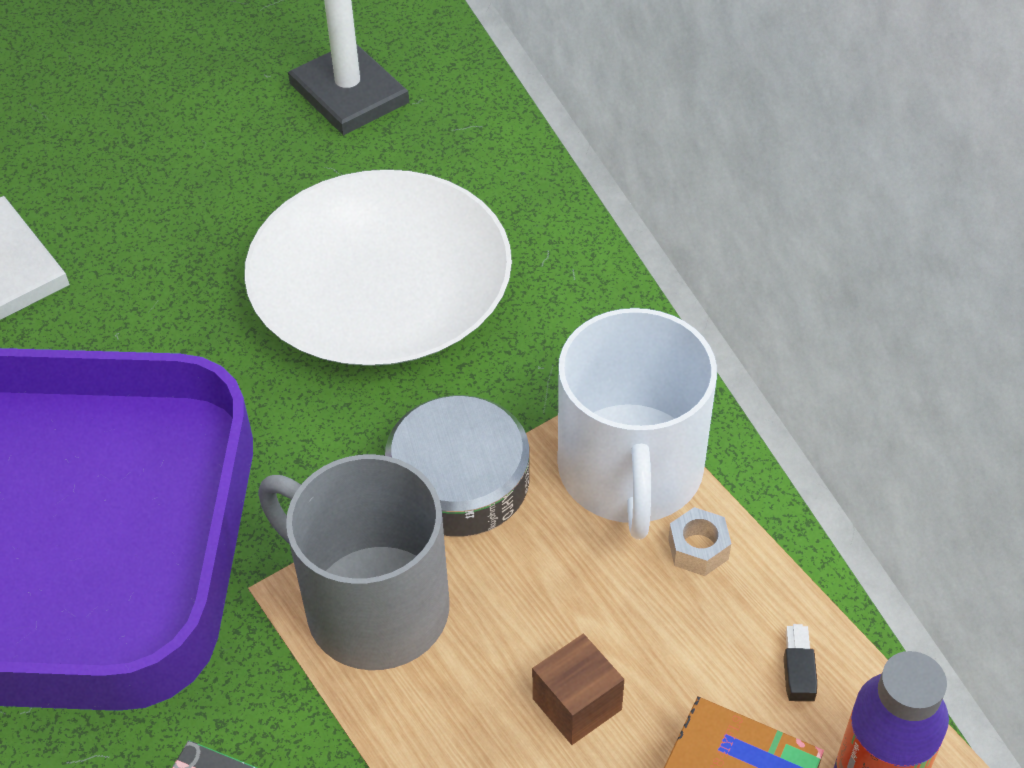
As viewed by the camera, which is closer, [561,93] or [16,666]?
[16,666]

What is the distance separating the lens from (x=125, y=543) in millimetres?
923

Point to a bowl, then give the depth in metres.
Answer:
(378, 267), 1.058 metres

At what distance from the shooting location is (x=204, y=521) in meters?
0.932

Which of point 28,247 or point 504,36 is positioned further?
point 504,36

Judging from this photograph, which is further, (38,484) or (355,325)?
(355,325)

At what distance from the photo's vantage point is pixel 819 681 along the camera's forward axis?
862mm

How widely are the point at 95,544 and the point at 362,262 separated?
26.6cm

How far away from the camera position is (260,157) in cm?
113.4

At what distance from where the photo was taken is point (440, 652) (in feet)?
2.876

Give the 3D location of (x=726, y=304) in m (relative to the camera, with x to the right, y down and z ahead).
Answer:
(0.252, -0.093, 1.850)

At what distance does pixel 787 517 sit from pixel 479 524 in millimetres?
183

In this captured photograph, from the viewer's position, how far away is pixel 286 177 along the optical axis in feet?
3.676

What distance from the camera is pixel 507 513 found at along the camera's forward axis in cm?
92.1

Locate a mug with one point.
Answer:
(366, 540)

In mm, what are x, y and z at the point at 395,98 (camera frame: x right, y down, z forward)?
(-85, -209, 1154)

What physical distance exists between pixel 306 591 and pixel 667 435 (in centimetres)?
21.4

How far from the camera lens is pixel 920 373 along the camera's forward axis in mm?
1470

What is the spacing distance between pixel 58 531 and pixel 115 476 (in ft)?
0.158
